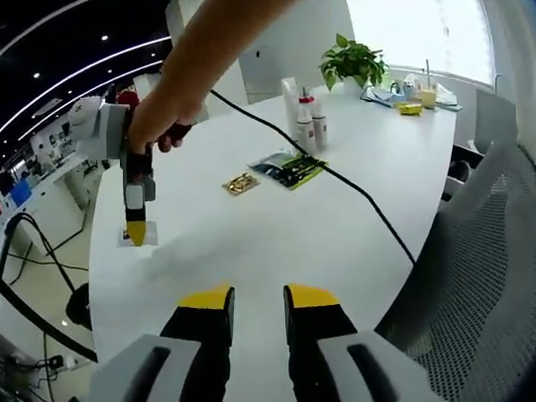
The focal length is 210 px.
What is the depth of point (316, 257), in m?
0.242
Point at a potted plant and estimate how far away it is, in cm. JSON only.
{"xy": [354, 61], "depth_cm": 83.0}
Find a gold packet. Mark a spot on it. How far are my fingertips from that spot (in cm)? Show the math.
Where the fingertips would meet: pixel (252, 270), depth: about 12.4 cm
Gold packet: pixel (242, 184), depth: about 43.2 cm
Ahead = object depth - fingertip depth = 43.2 - 12.4 = 30.8 cm
Right of the fingertips: about -2.6 cm
Down from the fingertips: about -6.1 cm
Total distance = sqrt(ahead^2 + right^2 + down^2) = sqrt(30.8^2 + (-2.6)^2 + (-6.1)^2) = 31.5 cm
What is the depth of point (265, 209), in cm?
34.8
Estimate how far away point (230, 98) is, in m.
2.791
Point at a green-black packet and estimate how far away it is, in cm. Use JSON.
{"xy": [288, 169], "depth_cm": 43.7}
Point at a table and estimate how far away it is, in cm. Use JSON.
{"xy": [257, 237], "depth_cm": 29.6}
